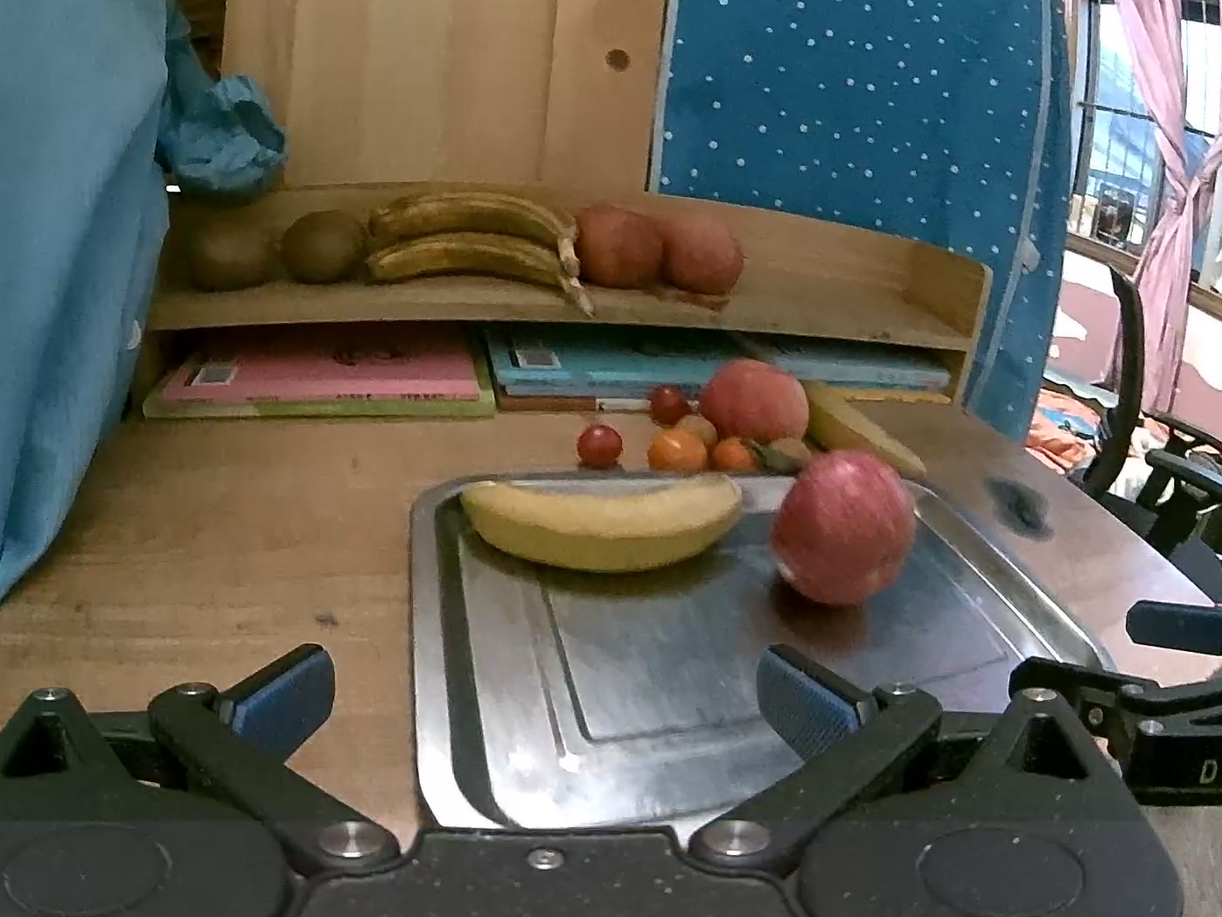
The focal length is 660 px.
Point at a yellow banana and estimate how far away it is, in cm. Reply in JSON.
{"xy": [600, 522], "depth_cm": 26.5}
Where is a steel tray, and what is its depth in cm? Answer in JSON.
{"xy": [670, 713], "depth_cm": 21.2}
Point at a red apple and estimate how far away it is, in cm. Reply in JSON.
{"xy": [845, 540], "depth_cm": 23.3}
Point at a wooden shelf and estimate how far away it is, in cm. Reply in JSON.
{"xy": [845, 311], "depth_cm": 49.5}
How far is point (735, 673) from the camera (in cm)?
23.0
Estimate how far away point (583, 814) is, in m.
0.175
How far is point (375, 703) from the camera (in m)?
0.204
